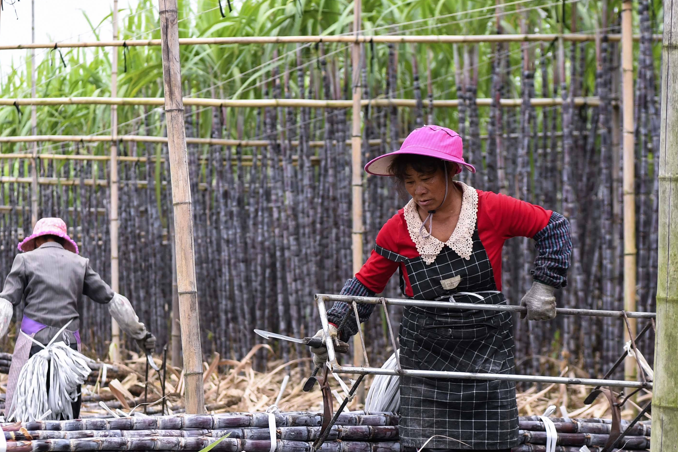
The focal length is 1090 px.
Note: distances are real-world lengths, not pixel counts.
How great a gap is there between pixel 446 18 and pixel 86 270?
2849 millimetres

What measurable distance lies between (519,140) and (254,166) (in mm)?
2109

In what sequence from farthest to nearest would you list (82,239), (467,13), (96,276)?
1. (82,239)
2. (467,13)
3. (96,276)

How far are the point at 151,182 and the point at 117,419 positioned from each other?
17.8 ft

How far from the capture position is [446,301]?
10.7 ft

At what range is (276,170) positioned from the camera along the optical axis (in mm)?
6797

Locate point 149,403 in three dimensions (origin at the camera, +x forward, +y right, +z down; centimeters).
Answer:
(588, -104, 98)

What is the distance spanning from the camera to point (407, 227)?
11.0 feet

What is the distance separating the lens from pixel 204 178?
7840mm

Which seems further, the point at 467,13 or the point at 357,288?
the point at 467,13

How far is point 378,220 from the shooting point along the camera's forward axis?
21.1ft

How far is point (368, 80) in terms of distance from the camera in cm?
698

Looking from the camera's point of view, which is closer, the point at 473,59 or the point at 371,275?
the point at 371,275

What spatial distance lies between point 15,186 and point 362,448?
6397mm

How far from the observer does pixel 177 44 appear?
11.8 ft

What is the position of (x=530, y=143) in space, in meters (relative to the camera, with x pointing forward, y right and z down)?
(5.99, 1.01, -0.43)

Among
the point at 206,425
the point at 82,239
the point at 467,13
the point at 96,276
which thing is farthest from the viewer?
the point at 82,239

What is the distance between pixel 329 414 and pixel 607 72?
9.59ft

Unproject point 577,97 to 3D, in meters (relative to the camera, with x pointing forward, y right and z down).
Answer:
(5.49, 1.14, -0.62)

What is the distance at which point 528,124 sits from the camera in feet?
18.4

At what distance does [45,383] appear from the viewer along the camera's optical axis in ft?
13.1

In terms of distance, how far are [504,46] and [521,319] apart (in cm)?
139
